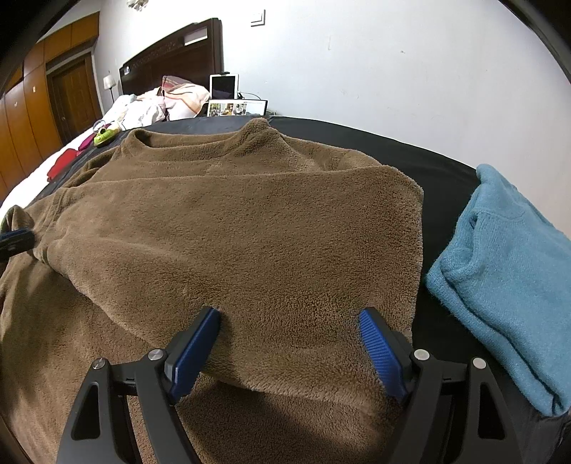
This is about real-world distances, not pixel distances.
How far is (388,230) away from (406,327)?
0.061 meters

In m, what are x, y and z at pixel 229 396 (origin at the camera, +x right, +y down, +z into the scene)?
(-0.029, 0.072, 0.090)

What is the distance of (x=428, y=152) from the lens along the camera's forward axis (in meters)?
0.308

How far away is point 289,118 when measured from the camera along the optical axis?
0.365m

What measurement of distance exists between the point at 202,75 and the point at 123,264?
128.4cm

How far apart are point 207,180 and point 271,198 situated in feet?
0.234

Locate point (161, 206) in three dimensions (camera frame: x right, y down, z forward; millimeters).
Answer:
(-113, -41, 170)

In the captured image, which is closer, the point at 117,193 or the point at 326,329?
the point at 326,329

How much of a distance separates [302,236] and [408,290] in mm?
72

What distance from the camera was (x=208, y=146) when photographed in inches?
9.51

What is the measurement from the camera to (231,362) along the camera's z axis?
9.3cm

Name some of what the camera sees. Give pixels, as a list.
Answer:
- folded blue sweater (507, 271)

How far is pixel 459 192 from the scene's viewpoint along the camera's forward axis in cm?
23.7

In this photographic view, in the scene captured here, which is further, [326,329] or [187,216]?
[187,216]

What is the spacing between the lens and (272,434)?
0.081m

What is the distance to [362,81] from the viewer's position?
23.37 inches

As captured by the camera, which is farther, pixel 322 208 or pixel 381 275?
pixel 322 208

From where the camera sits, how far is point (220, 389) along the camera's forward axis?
0.301 feet
